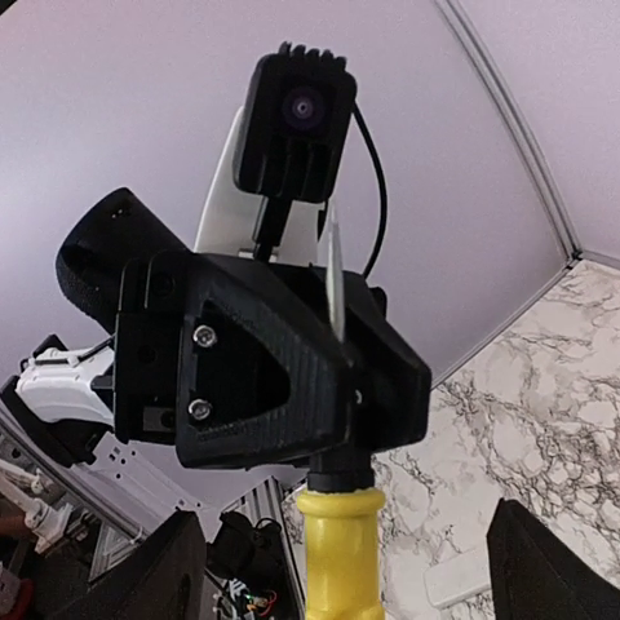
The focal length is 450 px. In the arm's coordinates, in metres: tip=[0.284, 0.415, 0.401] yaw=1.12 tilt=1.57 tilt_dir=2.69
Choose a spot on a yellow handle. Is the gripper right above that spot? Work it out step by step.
Yellow handle: pixel (342, 549)
Spot straight below the gripper: (348, 529)
Gap right in the image ≈ 0.003 m
Gap up in the image ≈ -0.012 m
Image right, in the arm's axes = (cos(yaw), sin(yaw)) = (cos(1.12), sin(1.12)) = (0.436, 0.900)
Image up, in the arm's axes = (-sin(yaw), cos(yaw)) = (-0.900, 0.436)
Move = gap right * image right + gap up * image up = 0.003 * (0.436, 0.900) + (-0.012) * (-0.900, 0.436) = (0.012, -0.003) m
Target = tip + move = (0.284, 0.415) + (0.012, -0.003) = (0.296, 0.412) m
Distance to move = sqrt(0.012^2 + (-0.003)^2) = 0.012 m
Lined up (within 0.02 m)? 0.012 < 0.02, so yes
